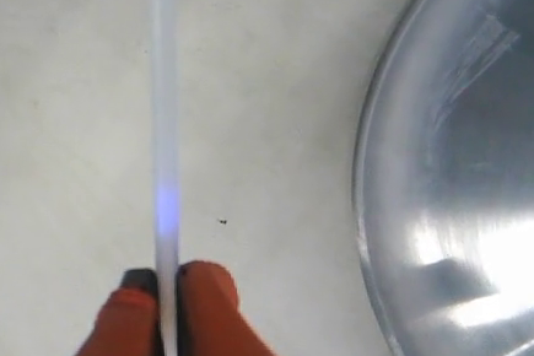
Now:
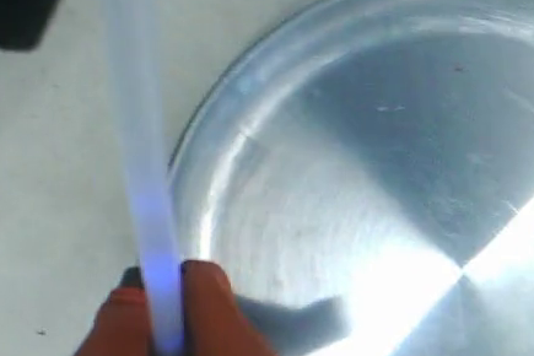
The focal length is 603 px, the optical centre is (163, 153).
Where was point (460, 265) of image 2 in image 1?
out of view
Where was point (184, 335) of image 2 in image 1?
on the gripper
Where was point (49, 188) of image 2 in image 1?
[239, 81]
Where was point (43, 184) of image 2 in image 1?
[233, 76]
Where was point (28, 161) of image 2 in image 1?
[218, 50]
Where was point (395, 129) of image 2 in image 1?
out of view
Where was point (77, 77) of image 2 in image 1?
out of view
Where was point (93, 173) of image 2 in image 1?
[290, 67]
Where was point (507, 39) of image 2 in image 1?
out of view
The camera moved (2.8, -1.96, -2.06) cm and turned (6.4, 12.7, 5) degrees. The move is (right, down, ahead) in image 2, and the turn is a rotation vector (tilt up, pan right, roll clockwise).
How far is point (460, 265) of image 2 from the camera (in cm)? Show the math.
In image 1: out of view, so can't triangulate
Estimated depth ≈ 25.7 cm
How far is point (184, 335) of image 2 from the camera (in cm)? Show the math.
In image 1: it moves with the camera, so can't triangulate
Estimated depth ≈ 9.3 cm
